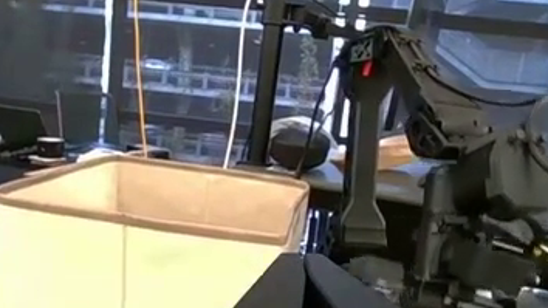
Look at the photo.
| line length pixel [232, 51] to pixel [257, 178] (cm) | 278.9 |
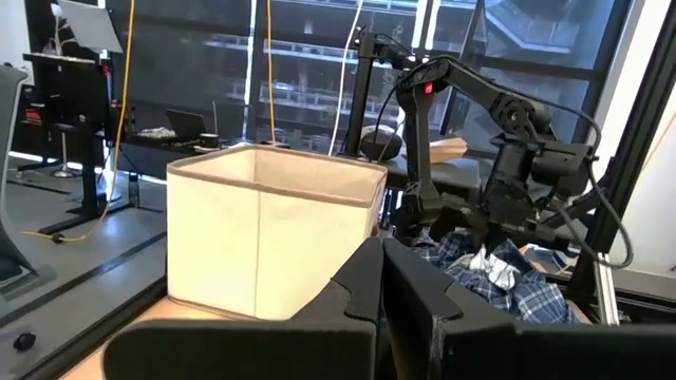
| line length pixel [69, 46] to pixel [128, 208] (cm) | 187.7 |
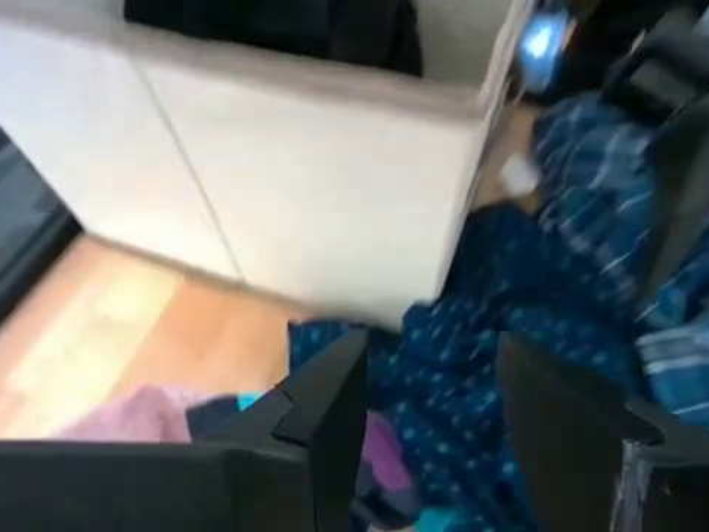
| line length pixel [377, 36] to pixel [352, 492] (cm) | 28.5 |
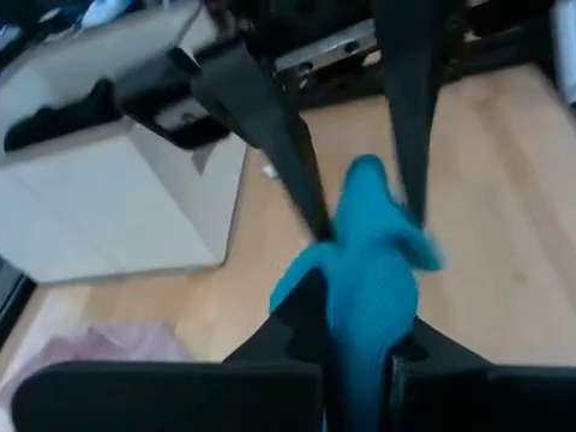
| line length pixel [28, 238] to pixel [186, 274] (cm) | 18.7 |
